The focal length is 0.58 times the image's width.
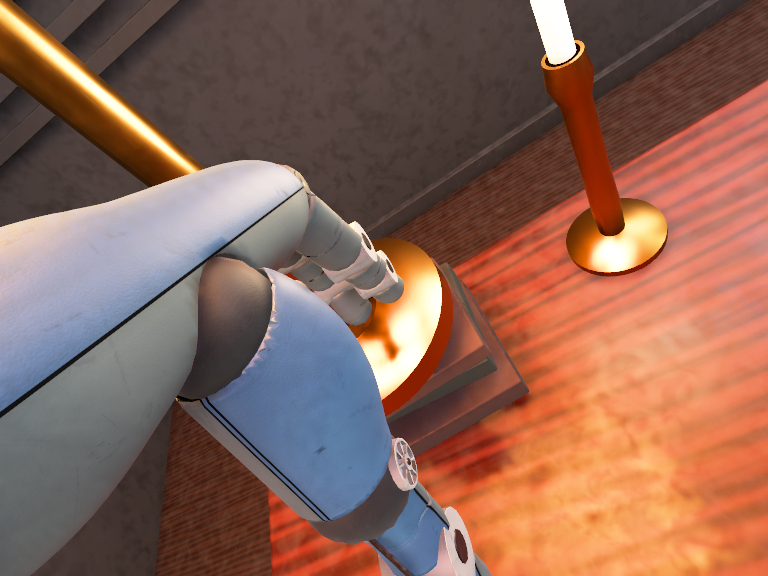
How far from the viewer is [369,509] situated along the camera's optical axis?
0.139 m

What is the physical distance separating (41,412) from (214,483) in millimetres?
2176

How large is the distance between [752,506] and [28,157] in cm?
220.4

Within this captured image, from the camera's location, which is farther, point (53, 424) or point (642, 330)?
point (642, 330)

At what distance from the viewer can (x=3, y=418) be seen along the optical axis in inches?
2.58

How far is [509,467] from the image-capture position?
61.1 centimetres

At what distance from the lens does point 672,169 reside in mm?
716

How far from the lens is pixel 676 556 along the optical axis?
47.7cm

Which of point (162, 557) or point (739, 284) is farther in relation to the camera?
point (162, 557)

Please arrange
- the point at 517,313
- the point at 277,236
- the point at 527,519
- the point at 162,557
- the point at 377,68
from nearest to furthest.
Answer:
the point at 277,236 → the point at 527,519 → the point at 517,313 → the point at 377,68 → the point at 162,557

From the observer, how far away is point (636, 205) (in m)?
0.692

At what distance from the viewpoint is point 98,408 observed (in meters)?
0.077

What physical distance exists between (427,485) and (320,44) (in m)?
1.553

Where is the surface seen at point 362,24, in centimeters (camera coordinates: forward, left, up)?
(162.7, 7.7, 94.4)

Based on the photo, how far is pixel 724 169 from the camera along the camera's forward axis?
671mm

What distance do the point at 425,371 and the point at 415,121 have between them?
1604mm

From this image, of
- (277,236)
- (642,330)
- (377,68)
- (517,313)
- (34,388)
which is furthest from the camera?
(377,68)

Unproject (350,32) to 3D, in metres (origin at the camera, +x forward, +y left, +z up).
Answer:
(1.637, 0.121, 0.920)

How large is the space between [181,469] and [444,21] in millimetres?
2220

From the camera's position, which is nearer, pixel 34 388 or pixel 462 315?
pixel 34 388

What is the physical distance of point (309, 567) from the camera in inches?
27.08

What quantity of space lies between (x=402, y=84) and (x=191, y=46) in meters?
0.776

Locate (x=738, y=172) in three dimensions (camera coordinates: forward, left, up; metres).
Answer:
(0.657, -0.513, 0.167)
